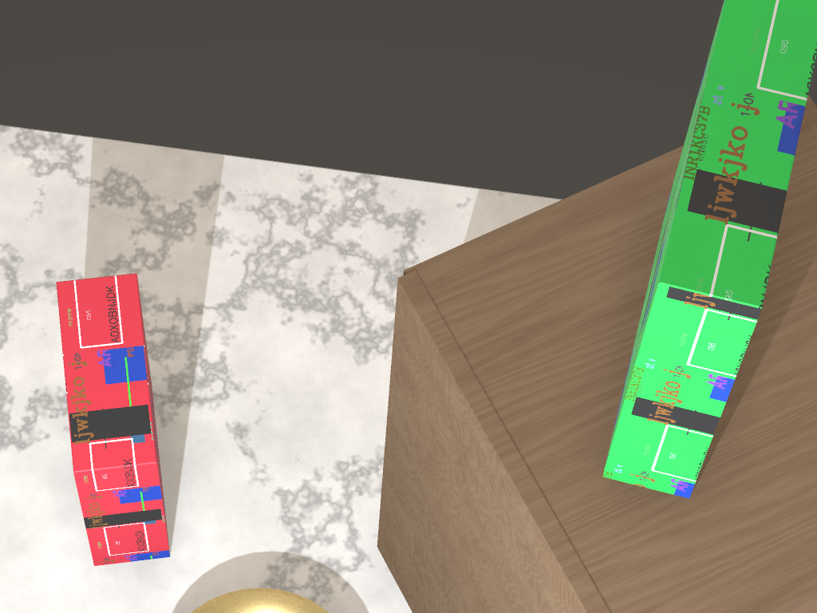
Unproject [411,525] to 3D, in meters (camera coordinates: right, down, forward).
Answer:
(0.002, 0.166, 1.916)

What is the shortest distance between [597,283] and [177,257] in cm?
64.3

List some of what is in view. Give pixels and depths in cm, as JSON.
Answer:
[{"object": "box", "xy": [715, 243], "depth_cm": 133.6}]

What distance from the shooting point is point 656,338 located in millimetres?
1383

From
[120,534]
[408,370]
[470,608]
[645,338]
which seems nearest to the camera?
[645,338]

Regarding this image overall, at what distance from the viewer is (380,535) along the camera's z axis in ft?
6.722

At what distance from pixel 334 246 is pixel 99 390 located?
35.6 cm

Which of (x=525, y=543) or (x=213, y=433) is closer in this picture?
(x=525, y=543)

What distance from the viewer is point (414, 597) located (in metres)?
2.023

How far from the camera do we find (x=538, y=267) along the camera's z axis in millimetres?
1635

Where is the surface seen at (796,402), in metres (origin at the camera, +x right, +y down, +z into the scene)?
(0.245, 0.061, 1.601)

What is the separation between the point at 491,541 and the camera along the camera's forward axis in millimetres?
1693

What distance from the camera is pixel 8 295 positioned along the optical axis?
216.6cm

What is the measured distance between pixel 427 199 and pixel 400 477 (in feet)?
1.340

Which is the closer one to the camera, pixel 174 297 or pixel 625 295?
pixel 625 295

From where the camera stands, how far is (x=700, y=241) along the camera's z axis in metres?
1.336

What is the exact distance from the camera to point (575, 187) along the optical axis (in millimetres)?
3054

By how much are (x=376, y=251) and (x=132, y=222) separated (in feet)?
0.701
